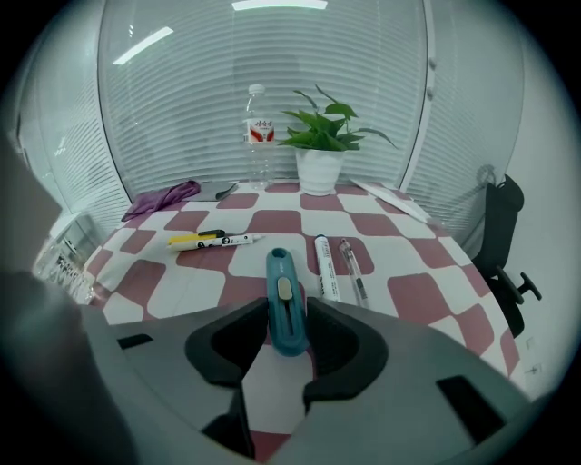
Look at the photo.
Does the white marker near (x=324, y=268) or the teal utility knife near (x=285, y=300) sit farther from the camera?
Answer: The white marker.
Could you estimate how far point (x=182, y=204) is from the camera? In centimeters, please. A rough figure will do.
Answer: 28 cm.
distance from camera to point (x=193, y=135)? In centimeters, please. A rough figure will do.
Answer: 31 cm.
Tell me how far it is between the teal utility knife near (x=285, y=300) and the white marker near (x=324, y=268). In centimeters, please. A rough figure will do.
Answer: 5 cm.
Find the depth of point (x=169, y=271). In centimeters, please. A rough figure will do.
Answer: 14 cm.
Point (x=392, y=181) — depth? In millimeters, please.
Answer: 408 mm.
